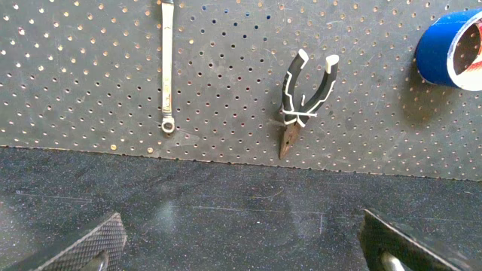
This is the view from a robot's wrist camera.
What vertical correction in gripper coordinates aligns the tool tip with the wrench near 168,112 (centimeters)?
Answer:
The up/down offset of the wrench near 168,112 from the tool axis, in the gripper frame, is 4.5 centimeters down.
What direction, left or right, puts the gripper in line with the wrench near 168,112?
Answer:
Left, I think.
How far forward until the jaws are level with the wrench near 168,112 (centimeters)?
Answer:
23.5 centimeters from the fingertips.
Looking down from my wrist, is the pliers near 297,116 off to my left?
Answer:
No
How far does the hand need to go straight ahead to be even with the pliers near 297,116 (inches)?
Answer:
Close to 8.9 inches.
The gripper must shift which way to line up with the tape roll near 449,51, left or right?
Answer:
Looks like right.
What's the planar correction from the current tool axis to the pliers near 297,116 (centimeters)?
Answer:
In the gripper frame, pointing the fingers straight at the pliers near 297,116 calls for a shift of 6.3 centimeters to the right and 4.3 centimeters down.
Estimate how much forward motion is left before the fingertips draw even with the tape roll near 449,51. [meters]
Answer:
I'd say 0.240 meters.
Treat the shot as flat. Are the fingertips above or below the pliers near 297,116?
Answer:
In the shot, the fingertips are below the pliers near 297,116.
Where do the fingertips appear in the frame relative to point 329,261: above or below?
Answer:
In the frame, the fingertips are above point 329,261.
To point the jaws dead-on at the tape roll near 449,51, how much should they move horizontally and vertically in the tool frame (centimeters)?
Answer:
Go 23.1 centimeters to the right and 3.7 centimeters up.
